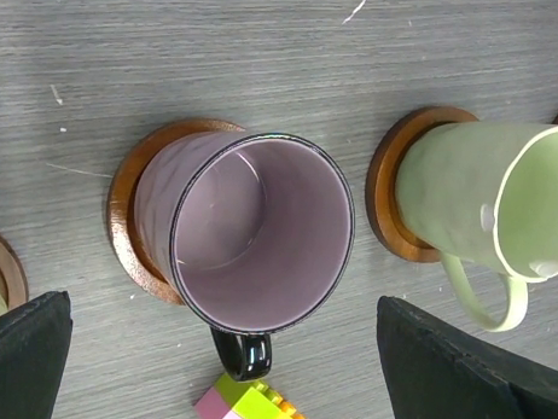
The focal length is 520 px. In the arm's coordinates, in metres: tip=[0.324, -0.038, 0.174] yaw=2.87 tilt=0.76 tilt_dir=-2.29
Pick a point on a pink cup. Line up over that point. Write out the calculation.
Pink cup: at (243, 196)
Spot straight below the gripper: (156, 250)
Error right in the image ≈ 0.072 m
Error up in the image ≈ 0.012 m
Image right, in the arm's axes = (cos(yaw), sin(yaw)) = (cos(2.87), sin(2.87)) = (-0.963, 0.268)
Image up, in the arm's axes = (-sin(yaw), cos(yaw)) = (-0.268, -0.963)
Move = error right × image right + error up × image up = 0.072 × (-0.963, 0.268) + 0.012 × (-0.268, -0.963) = (-0.073, 0.008) m
Goal = tip + move = (0.324, -0.038) + (-0.073, 0.008) = (0.251, -0.030) m
Length of the move = √((-0.073)² + 0.008²) = 0.073 m
Lined up before the move (within 0.02 m)? 0.073 ≥ 0.02, so no
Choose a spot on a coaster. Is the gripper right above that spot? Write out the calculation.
Coaster: at (126, 240)
Spot straight below the gripper: (156, 250)
Error right in the image ≈ 0.003 m
Error up in the image ≈ -0.011 m
Image right, in the arm's axes = (cos(yaw), sin(yaw)) = (cos(2.87), sin(2.87)) = (-0.963, 0.268)
Image up, in the arm's axes = (-sin(yaw), cos(yaw)) = (-0.268, -0.963)
Move = error right × image right + error up × image up = 0.003 × (-0.963, 0.268) + (-0.011) × (-0.268, -0.963) = (0.000, 0.011) m
Goal = tip + move = (0.324, -0.038) + (0.000, 0.011) = (0.324, -0.027) m
Length of the move = √(0.000² + 0.011²) = 0.011 m
Lined up (within 0.02 m)? 0.011 < 0.02, so yes
